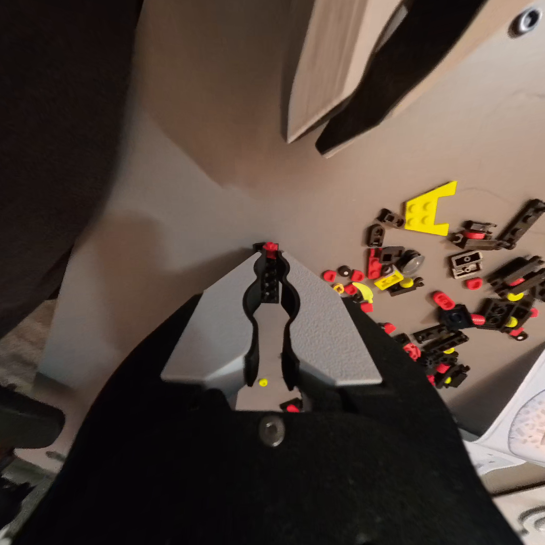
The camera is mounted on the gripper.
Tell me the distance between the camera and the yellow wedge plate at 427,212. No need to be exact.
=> From where the picture was taken, the yellow wedge plate at 427,212 is about 13 cm away.
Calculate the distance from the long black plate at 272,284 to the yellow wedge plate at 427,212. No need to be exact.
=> Between the long black plate at 272,284 and the yellow wedge plate at 427,212, the distance is 10 cm.
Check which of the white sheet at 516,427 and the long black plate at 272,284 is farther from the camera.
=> Comparing how far the white sheet at 516,427 and the long black plate at 272,284 are from the camera, the farther is the white sheet.
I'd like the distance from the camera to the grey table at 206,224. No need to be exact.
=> The camera is separated from the grey table at 206,224 by 16 cm.
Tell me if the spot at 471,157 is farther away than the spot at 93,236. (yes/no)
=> no
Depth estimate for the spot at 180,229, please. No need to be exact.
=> From the lens, the spot at 180,229 is about 16 cm away.
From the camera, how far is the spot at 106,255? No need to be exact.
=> Relative to the camera, the spot at 106,255 sits at a depth of 18 cm.
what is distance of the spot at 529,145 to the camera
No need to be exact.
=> The z-distance from the camera to the spot at 529,145 is 12 cm.
